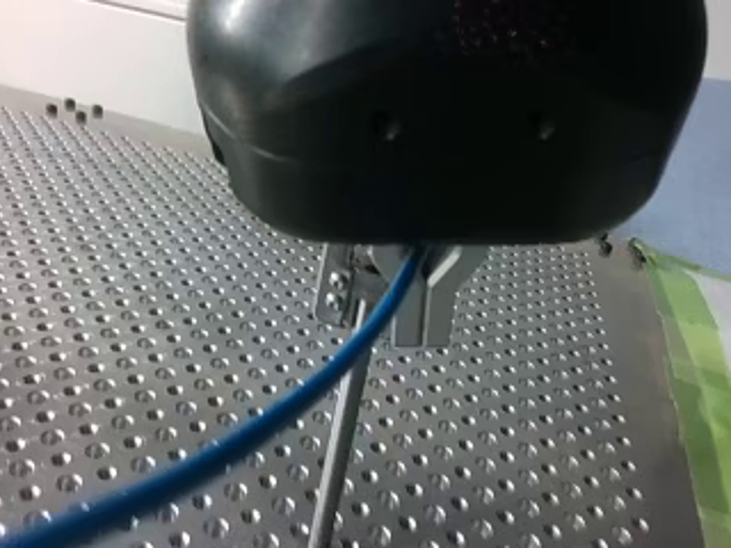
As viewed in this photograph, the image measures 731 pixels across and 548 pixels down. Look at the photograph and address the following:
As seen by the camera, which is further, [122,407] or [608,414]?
[608,414]

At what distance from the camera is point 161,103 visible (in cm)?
117.4

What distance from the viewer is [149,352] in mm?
353

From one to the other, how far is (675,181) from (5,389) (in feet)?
2.364

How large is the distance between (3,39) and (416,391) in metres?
1.110

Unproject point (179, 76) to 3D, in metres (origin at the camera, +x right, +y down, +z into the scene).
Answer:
(-0.304, -0.323, 1.151)

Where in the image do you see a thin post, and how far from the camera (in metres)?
(336, 446), 0.230 metres

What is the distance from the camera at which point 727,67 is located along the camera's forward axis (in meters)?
1.056

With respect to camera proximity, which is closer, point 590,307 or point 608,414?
point 608,414

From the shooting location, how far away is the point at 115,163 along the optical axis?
583mm

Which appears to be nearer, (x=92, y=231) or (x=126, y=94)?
(x=92, y=231)

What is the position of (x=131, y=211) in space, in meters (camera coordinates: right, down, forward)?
(-0.169, -0.045, 0.505)

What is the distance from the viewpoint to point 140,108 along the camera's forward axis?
1.184 meters

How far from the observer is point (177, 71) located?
114.9 cm

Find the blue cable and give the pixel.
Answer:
(222,450)

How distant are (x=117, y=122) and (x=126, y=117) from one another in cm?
2.3

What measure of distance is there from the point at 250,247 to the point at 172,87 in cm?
77.2

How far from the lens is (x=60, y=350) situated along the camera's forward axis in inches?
13.43

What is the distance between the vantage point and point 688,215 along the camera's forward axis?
2.414 feet
